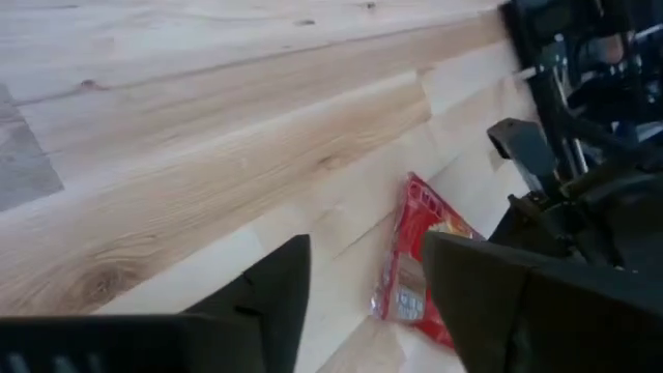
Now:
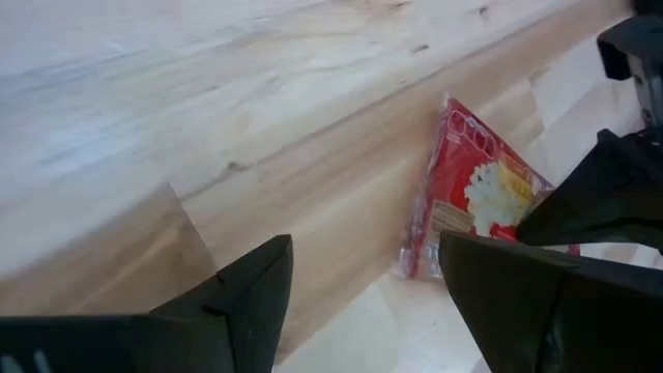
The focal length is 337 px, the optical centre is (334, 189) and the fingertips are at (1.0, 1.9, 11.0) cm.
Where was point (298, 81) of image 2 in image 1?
[173, 22]
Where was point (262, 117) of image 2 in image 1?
[129, 46]
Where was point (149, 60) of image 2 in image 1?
out of view
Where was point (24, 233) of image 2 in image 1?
out of view
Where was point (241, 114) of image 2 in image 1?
[104, 38]
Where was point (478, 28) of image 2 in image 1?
[364, 19]
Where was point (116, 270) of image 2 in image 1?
out of view
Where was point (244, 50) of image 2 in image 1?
out of view
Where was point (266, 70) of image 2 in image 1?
[137, 4]
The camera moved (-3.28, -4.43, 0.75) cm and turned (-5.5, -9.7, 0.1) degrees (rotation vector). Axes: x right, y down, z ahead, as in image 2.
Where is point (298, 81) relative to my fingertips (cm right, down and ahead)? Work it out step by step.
Match in image 1: (173, 22)
Lens distortion: small
With the camera's turn undone = (173, 22) rotated by (5.5, 9.7, -0.1) degrees = (232, -8)
Disparity in y = -8 − 81 = -89 px
Pixels from centre = -8 − 189 = -197 px
Depth = (focal length × move down − pixels from centre × move ahead) / disparity = (337 × (-4.43) − (-197) × 0.75) / (-89) = (-1492.91 − (-147.75)) / (-89) = -1345.16 / (-89) = 15.1 cm
Right of the camera = (x − centre x) × depth / focal length = (298 − 334) × 15.1 / 337 = -1.6 cm
Down from the camera = (y − centre y) × depth / focal length = (81 − 189) × 15.1 / 337 = -4.8 cm
Offset = (right, down, depth) − fingertips = (-1.6, -4.8, 15.1) − (1.0, 1.9, 11.0) = (-2.6, -6.7, 4.1) cm
Between the fingers? no
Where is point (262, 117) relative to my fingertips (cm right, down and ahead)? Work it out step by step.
Match in image 1: (129, 46)
Lens distortion: small
With the camera's turn undone = (129, 46) rotated by (5.5, 9.7, -0.1) degrees = (193, 20)
Disparity in y = 20 − 117 = -97 px
Pixels from centre = 20 − 189 = -169 px
Depth = (focal length × move down − pixels from centre × move ahead) / disparity = (337 × (-4.43) − (-169) × 0.75) / (-97) = (-1492.91 − (-126.75)) / (-97) = -1366.16 / (-97) = 14.1 cm
Right of the camera = (x − centre x) × depth / focal length = (262 − 334) × 14.1 / 337 = -3.0 cm
Down from the camera = (y − centre y) × depth / focal length = (117 − 189) × 14.1 / 337 = -3.0 cm
Offset = (right, down, depth) − fingertips = (-3.0, -3.0, 14.1) − (1.0, 1.9, 11.0) = (-4.0, -4.9, 3.1) cm
Between the fingers? no
